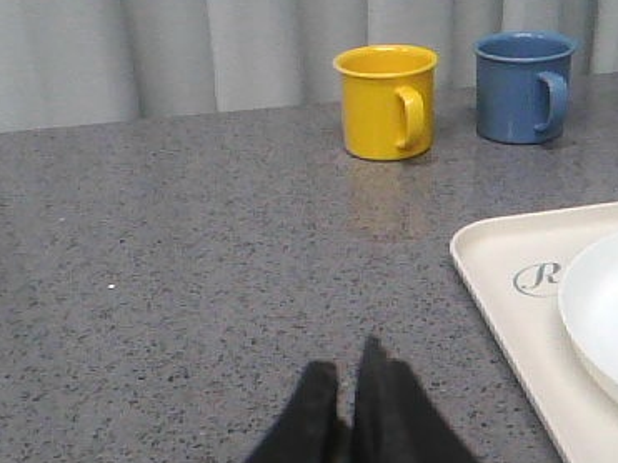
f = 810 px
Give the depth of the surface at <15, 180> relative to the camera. 61.9 centimetres
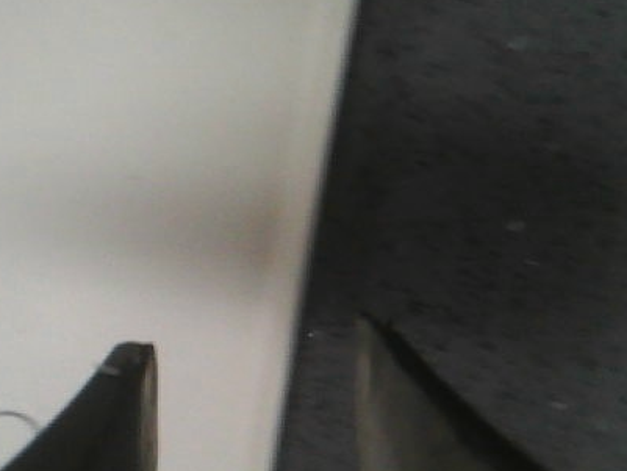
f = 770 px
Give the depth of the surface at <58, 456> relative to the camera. 8.1 centimetres
